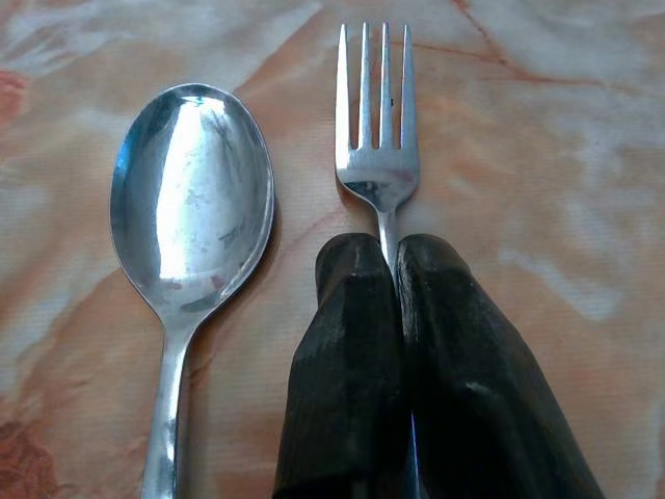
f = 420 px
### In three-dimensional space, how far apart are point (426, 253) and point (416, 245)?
It comes to 0.3in.

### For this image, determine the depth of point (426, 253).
Close to 3.2in.

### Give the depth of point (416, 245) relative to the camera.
Approximately 3.5in.

